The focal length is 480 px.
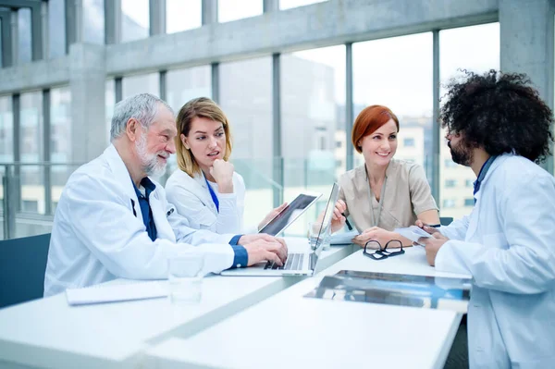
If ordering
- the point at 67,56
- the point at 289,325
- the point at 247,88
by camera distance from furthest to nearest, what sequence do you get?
1. the point at 67,56
2. the point at 247,88
3. the point at 289,325

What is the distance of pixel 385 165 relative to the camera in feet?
8.94

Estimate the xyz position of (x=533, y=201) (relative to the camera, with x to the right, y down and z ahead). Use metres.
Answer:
(0.80, 0.05, 1.48)

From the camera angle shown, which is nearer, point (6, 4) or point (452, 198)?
point (452, 198)

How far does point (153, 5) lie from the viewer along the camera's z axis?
26.5 ft

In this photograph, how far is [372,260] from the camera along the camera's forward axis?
6.40ft

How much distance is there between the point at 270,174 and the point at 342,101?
4.61 feet

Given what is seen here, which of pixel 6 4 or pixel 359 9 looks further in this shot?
pixel 6 4

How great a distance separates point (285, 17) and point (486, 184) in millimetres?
5304

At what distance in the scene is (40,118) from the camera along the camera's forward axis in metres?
9.88

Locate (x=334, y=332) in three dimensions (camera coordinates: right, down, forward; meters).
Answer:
(0.13, 0.34, 1.09)

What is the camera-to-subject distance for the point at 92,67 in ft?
27.8

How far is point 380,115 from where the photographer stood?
2.75 m

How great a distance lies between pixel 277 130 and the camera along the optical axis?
269 inches

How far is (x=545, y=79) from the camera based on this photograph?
4.87 meters

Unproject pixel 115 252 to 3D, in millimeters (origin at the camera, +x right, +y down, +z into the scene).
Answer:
(-539, 224, 1580)

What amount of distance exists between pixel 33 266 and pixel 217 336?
5.20 feet

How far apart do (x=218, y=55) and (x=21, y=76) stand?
5.29 m

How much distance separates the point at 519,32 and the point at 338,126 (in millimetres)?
2374

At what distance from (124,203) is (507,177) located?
133cm

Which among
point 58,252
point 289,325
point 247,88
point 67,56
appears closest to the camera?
point 289,325

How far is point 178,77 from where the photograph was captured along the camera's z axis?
794cm

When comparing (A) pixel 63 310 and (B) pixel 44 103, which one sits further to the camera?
(B) pixel 44 103
